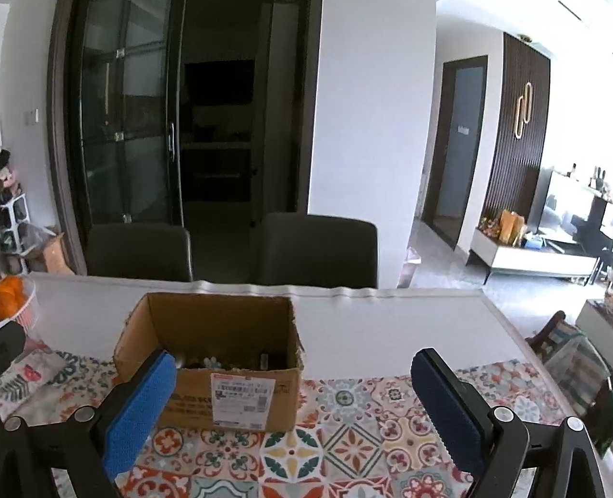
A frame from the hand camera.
Report the depth value at the point at <315, 317>.
around 0.65 m
Looking at this photo, what's the depth of the point at <477, 212>?
around 2.56 m
Using depth, how far is the point at <156, 148> from the point at <433, 494>?
around 1.81 m
How far from the camera would you say the point at <357, 254> is?
around 0.92 m
